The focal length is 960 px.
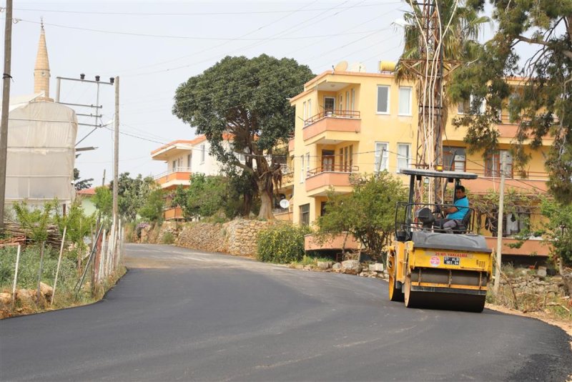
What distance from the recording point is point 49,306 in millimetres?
20969

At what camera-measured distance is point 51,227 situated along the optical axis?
34.1 metres

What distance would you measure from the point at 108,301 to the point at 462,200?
8.76 m

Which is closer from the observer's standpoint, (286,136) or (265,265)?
(265,265)

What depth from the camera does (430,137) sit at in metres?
36.2

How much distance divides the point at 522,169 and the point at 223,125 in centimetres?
4119

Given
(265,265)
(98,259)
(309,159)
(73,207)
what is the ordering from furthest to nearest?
(309,159)
(265,265)
(73,207)
(98,259)

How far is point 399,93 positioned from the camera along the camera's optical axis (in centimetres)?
5697

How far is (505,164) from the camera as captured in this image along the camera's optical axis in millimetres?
38250

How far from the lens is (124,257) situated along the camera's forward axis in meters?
50.4

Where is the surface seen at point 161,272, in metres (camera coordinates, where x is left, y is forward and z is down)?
(4.87, 37.59, 3.20)

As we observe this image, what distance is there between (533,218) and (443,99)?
12403 millimetres

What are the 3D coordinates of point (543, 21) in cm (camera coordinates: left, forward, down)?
(-727, 2720, -480)

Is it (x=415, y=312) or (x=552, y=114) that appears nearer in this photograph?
(x=415, y=312)

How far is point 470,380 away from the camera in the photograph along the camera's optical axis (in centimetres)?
1128

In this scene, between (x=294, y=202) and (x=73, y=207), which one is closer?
(x=73, y=207)

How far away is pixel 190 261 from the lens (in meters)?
49.7

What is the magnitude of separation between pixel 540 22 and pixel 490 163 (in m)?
30.3

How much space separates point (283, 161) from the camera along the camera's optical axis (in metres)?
71.8

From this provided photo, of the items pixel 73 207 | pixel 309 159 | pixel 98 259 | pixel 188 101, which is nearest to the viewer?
pixel 98 259

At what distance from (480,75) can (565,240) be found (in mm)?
22165

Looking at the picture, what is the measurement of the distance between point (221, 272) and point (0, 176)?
10069 mm

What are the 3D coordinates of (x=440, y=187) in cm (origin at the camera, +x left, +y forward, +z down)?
(-598, 3738, -12)
